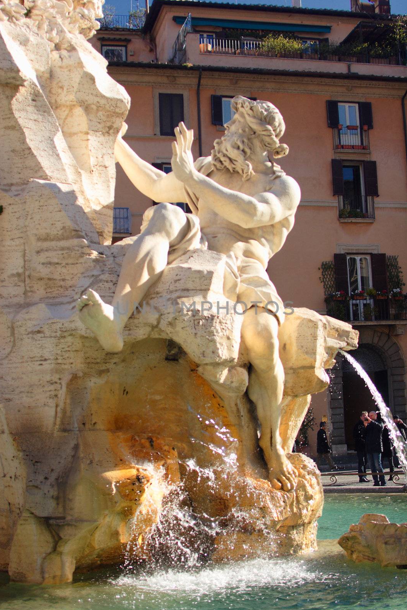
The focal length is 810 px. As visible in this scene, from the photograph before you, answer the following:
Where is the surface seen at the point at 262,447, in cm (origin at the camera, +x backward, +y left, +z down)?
(-549, -40, 97)

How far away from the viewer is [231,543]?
516 cm

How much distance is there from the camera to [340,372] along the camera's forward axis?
22.2m

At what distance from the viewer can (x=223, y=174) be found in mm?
6150

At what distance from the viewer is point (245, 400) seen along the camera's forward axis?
545cm

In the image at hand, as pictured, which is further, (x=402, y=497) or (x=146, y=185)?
(x=402, y=497)

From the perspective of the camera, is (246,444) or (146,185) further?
(146,185)

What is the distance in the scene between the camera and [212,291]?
5.00 meters

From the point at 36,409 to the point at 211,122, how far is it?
61.9ft

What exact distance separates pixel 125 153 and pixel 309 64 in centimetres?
1895

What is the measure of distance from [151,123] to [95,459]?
1876 cm

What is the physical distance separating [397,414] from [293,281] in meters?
4.65

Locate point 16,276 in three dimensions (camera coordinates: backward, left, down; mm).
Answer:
(-5407, 1254, -194)

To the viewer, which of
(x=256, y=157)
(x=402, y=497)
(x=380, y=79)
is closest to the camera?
(x=256, y=157)

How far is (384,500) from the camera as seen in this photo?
8.85 metres

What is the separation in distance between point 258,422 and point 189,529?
86 cm

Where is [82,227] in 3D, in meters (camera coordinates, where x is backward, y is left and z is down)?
(-5.47, 0.82, -0.52)

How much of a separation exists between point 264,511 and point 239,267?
64.8 inches

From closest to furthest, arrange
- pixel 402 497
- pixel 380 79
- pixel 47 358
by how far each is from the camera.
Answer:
pixel 47 358 < pixel 402 497 < pixel 380 79

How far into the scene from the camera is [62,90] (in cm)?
609

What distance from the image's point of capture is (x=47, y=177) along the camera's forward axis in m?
5.62

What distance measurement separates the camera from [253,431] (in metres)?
5.49
